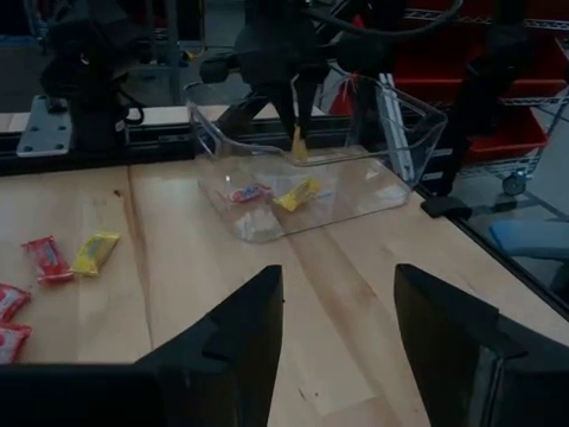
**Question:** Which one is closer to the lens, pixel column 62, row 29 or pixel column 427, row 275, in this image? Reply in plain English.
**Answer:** The nearer to the camera, of pixel column 62, row 29 and pixel column 427, row 275, is pixel column 427, row 275.

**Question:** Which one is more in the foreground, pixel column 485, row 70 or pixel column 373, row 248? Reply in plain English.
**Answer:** Between pixel column 485, row 70 and pixel column 373, row 248, the one closer to the camera is pixel column 373, row 248.

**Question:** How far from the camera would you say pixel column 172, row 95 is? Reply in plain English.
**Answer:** The estimated depth of pixel column 172, row 95 from the camera is 2.680 m.

